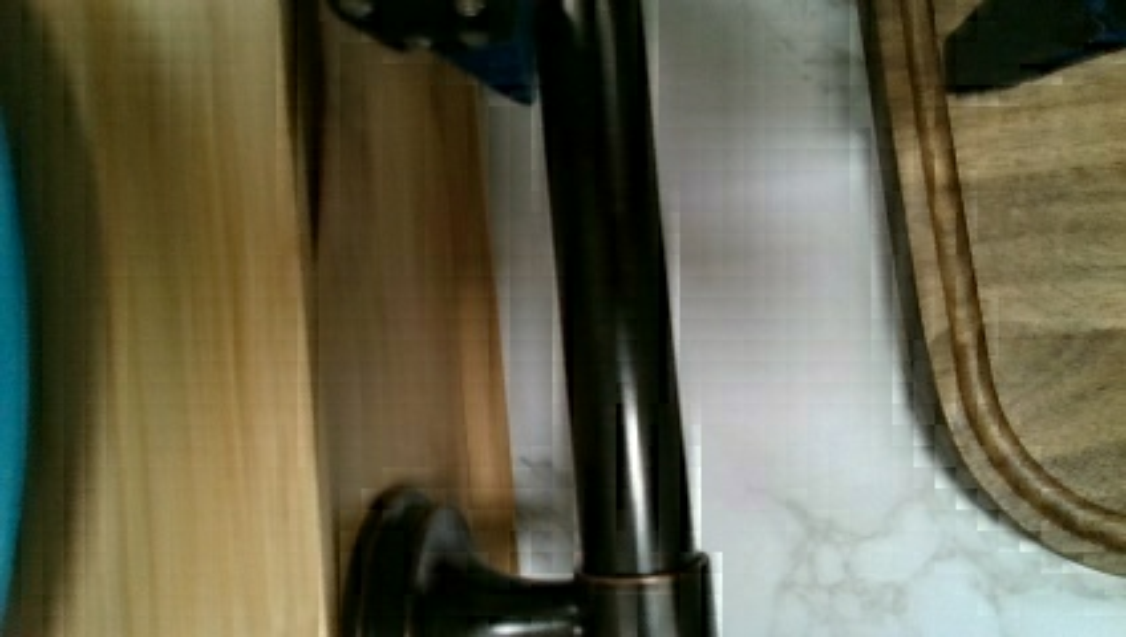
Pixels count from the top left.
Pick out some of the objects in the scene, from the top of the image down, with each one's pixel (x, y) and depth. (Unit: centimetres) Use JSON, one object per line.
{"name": "wooden cutting board", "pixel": [1007, 208], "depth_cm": 21.2}
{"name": "wooden cutting board", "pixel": [258, 261], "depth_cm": 11.5}
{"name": "blue plate", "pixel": [14, 356], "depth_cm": 9.4}
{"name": "black metal faucet", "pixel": [415, 569], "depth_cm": 14.0}

